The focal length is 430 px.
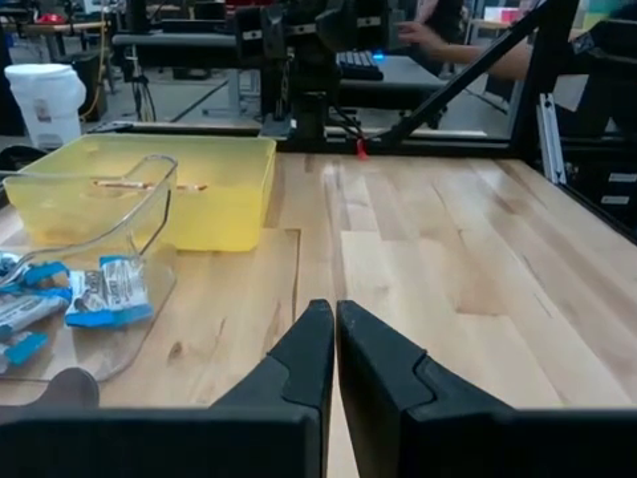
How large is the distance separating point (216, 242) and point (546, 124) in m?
0.544

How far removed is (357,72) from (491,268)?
706mm

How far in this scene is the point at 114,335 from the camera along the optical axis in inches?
12.28

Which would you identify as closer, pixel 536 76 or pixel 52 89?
pixel 536 76

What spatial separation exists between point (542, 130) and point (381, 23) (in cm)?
33.9

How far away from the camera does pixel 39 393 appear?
0.262 m

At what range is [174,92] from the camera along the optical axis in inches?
175.39

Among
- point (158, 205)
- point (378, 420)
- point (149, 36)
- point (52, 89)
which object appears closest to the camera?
point (378, 420)

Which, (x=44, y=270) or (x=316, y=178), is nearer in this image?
(x=44, y=270)

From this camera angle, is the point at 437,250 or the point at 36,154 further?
the point at 36,154

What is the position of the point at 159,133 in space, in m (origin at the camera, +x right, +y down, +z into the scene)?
(-0.289, -0.192, 0.766)

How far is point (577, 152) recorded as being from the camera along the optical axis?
28.47 inches

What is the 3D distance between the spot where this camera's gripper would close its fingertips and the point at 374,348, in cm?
3.2

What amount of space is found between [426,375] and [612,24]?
31.70 inches

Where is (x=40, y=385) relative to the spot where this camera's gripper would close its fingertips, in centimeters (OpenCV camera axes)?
(-18.5, 7.5, 15.8)

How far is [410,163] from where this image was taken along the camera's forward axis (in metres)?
0.694

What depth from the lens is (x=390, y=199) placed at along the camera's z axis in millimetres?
560

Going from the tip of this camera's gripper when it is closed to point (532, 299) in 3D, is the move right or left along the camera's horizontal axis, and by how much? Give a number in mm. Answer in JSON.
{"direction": "right", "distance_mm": 181}

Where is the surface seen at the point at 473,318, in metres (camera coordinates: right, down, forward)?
(0.125, 0.064, 0.354)

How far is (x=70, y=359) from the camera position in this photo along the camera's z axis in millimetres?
289

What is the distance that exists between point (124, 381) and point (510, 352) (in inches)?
10.72

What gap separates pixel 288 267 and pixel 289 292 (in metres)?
0.042

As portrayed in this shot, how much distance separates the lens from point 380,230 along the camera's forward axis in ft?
1.594

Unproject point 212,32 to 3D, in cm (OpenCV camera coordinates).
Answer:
(-28.1, -54.9, 112.8)

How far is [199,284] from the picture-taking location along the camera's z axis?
1.232 feet

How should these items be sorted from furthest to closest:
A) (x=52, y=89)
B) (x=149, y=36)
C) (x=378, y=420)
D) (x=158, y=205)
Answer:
(x=52, y=89), (x=149, y=36), (x=158, y=205), (x=378, y=420)

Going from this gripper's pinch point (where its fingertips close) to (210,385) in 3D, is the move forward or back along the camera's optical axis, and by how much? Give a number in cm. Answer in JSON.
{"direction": "forward", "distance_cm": 16.7}
